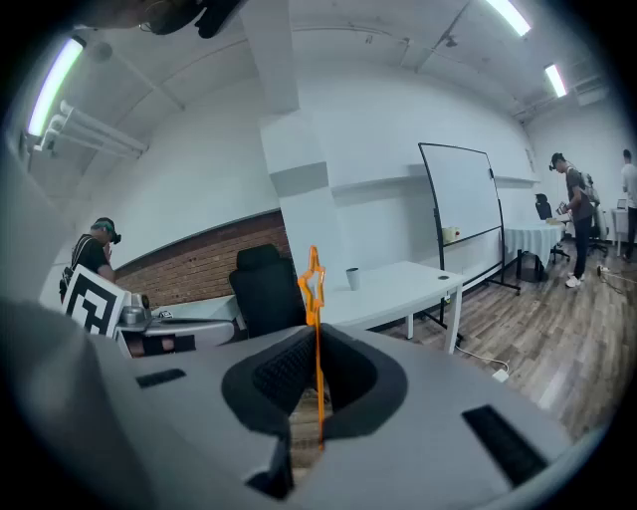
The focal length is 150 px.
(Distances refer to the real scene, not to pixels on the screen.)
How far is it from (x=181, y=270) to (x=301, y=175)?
1597mm

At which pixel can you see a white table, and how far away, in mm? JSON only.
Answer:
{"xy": [404, 296], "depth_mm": 626}

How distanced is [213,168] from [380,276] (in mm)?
1658

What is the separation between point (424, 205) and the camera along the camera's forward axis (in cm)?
130.0

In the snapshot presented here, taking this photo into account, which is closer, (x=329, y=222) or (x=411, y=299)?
(x=411, y=299)

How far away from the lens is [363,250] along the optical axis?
4.371 ft

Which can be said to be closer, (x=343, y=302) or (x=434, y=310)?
(x=343, y=302)

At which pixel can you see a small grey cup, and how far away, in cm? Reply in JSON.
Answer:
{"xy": [353, 279], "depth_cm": 82.7}

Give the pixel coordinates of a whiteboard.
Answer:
(457,204)

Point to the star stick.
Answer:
(313, 285)

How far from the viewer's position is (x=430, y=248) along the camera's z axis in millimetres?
1338

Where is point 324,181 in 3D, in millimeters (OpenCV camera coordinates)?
(51, -522, 1065)

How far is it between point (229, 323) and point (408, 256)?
1.543m

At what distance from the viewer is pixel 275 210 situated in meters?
1.217

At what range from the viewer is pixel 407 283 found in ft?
2.452

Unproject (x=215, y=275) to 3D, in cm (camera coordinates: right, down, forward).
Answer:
(-102.9, 24.1, 132.7)

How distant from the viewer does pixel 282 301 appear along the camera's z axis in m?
1.141

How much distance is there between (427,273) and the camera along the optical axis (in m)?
0.791

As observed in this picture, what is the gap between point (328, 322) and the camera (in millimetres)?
584

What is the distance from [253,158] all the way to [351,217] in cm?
100.8

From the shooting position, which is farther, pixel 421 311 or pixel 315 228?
pixel 421 311
